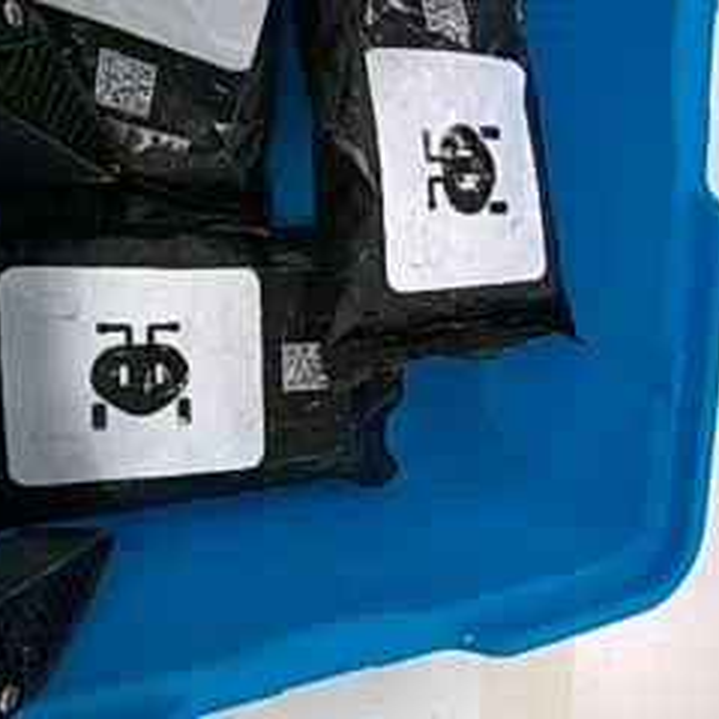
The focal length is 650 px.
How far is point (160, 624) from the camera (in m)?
0.160
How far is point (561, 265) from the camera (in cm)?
21.6
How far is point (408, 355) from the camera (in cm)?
18.7
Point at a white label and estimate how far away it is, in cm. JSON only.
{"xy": [130, 343], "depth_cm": 16.8}
